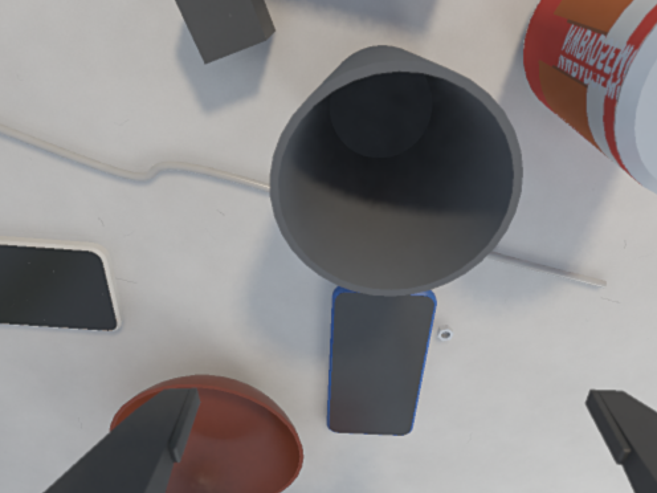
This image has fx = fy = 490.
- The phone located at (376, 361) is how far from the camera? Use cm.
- 34.1 centimetres
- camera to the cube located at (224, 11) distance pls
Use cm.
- 21.4 centimetres
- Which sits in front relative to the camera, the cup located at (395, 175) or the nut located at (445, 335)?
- The cup
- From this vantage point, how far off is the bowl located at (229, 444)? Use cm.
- 40.1 centimetres
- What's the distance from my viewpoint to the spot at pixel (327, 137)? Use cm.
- 24.9 centimetres
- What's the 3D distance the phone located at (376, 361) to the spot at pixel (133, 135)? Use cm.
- 21.0 centimetres
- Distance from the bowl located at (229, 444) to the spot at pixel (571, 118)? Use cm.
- 34.7 centimetres
